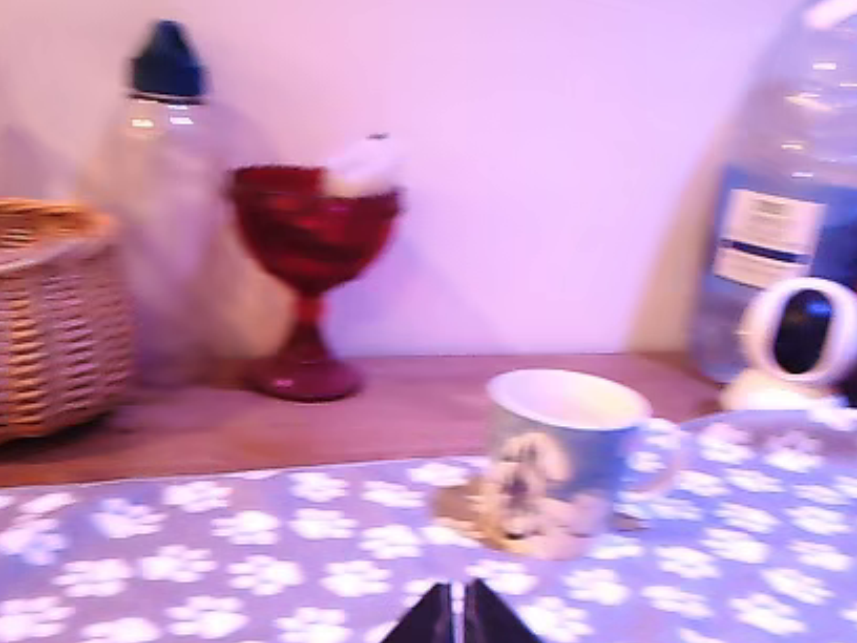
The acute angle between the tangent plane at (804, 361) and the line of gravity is 5°.
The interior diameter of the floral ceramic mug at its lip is 0.076 m.
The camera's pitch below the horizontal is 17°.
